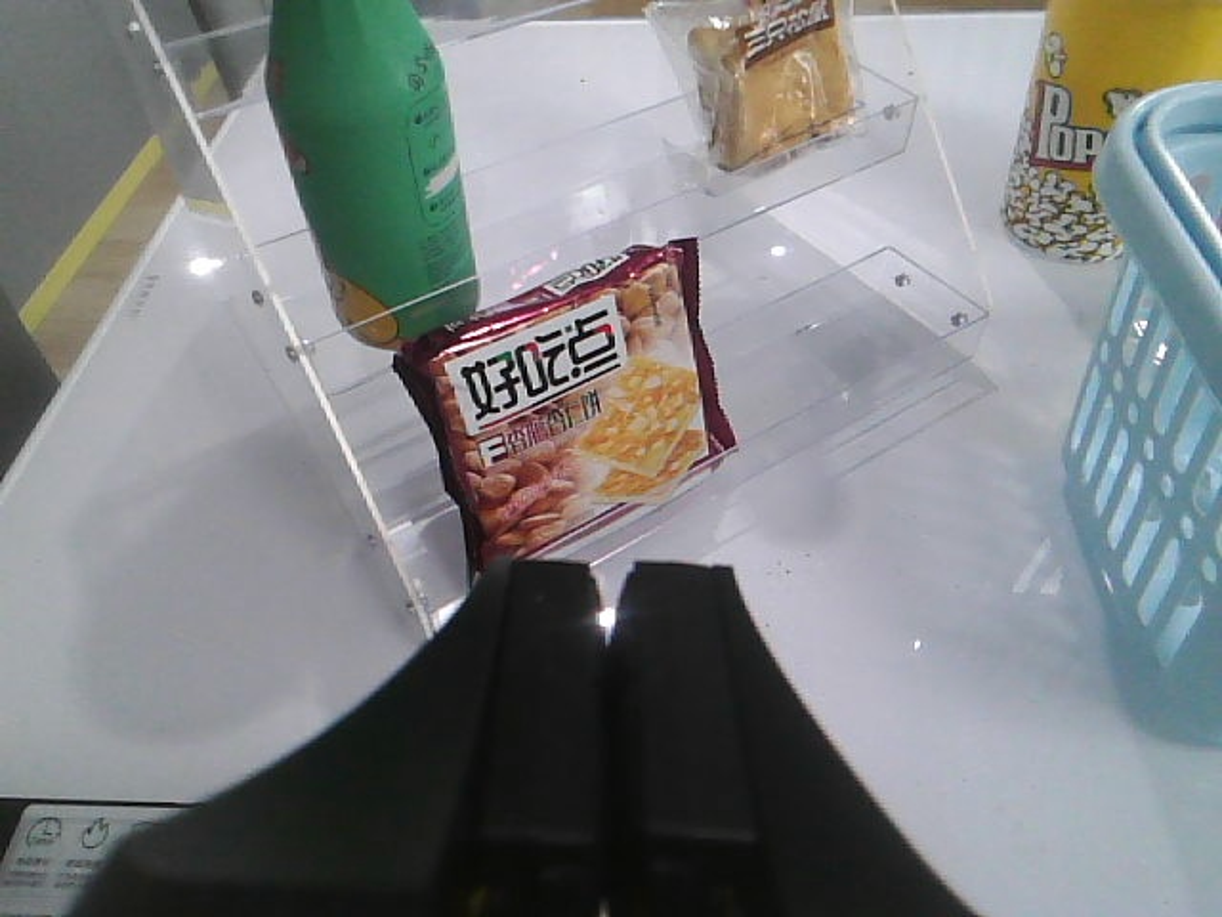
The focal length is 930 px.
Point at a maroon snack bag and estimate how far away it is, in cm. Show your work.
Pixel: (569, 405)
Opposite edges: (440, 455), (708, 352)
Size in the image = √((708 - 440)² + (455 - 352)²) = 287 px
Actual size ≈ 13.5 cm
Depth = focal length × actual size / size in the image = 930 × 13.5 / 287 = 43.7 cm
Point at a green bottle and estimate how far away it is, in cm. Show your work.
Pixel: (358, 100)
Opposite edges: (294, 181), (454, 153)
Size in the image = √((454 - 294)² + (181 - 153)²) = 162 px
Actual size ≈ 6.2 cm
Depth = focal length × actual size / size in the image = 930 × 6.2 / 162 = 35.6 cm
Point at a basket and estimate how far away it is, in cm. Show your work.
Pixel: (1142, 447)
Opposite edges: (1142, 100), (1142, 719)
Size in the image = 719 - 100 = 619 px
Actual size ≈ 25.0 cm
Depth = focal length × actual size / size in the image = 930 × 25.0 / 619 = 37.6 cm
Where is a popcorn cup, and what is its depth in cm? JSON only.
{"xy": [1110, 52], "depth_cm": 50.0}
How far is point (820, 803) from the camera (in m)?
0.076
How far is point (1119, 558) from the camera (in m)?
0.408
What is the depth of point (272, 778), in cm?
7.1
